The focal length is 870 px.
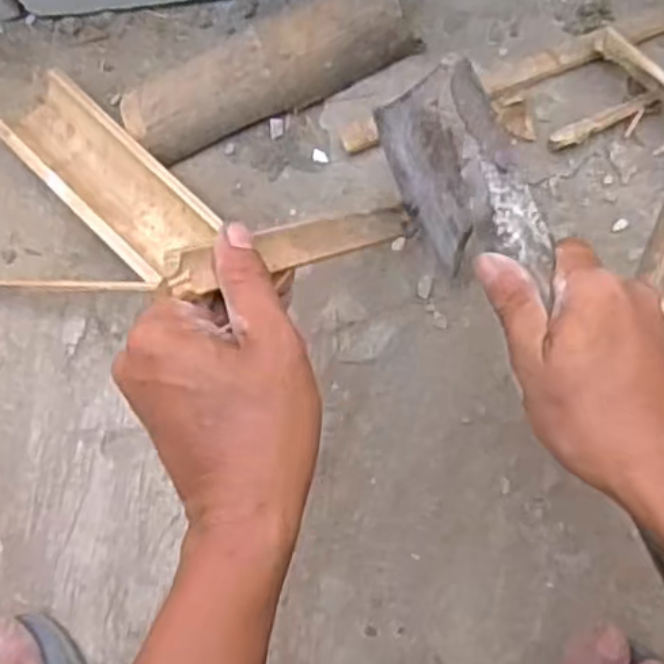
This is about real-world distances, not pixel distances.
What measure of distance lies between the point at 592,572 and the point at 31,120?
19.00 inches

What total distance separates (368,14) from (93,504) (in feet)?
1.210

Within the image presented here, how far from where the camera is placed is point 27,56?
0.629 m

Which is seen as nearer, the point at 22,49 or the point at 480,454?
the point at 480,454

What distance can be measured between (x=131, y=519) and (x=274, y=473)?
257 mm

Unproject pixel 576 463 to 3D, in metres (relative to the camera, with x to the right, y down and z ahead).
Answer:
(0.109, 0.059, 0.392)

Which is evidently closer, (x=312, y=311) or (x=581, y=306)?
(x=581, y=306)

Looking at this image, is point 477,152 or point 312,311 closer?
point 477,152

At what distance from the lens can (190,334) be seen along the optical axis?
14.06 inches

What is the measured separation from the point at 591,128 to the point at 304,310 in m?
0.213

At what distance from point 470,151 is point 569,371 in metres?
0.121

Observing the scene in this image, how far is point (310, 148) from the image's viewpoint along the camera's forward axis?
58.8 centimetres

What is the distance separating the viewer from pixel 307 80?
0.571 metres

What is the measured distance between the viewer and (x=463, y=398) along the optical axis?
21.78 inches

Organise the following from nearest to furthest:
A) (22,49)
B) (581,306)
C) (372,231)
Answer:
(581,306) → (372,231) → (22,49)

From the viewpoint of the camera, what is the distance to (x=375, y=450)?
1.833ft

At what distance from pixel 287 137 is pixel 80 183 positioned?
0.480 feet

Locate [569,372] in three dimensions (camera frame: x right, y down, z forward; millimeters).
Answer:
(106, 18, 392)

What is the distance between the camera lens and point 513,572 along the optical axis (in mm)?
548

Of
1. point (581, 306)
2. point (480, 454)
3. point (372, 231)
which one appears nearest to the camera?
point (581, 306)

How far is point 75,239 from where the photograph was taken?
1.981 feet

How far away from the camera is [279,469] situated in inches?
13.85

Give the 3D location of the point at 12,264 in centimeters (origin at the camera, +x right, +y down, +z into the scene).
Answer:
(-22.9, -4.9, 62.1)
